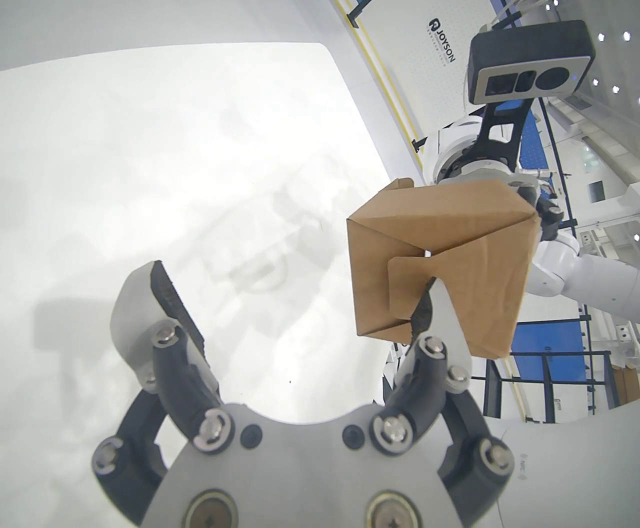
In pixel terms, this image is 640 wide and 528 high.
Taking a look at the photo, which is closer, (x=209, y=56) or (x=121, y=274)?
(x=121, y=274)

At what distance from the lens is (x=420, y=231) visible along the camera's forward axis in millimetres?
116

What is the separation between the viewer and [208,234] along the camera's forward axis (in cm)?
26.1

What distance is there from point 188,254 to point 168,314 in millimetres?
172

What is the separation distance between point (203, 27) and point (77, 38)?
0.581 meters

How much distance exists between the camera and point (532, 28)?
124 millimetres

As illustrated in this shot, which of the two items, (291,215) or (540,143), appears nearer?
(291,215)

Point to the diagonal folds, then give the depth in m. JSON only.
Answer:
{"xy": [451, 234], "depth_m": 0.111}

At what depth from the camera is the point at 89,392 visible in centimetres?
16.9

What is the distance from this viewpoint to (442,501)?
0.046 m

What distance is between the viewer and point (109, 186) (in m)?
0.203

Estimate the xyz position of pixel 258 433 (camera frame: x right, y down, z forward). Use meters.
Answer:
(-0.012, 0.040, 0.057)

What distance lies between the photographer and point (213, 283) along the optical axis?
0.257 metres

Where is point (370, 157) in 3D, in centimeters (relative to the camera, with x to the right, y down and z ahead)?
(15.6, -26.8, 57.2)

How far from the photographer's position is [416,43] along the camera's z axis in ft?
6.953

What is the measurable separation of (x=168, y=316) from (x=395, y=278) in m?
0.111

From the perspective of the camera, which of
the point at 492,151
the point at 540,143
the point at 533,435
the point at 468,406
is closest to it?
the point at 468,406

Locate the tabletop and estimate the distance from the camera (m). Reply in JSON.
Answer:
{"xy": [150, 150], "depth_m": 0.232}

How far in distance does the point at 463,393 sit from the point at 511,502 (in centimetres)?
45.2
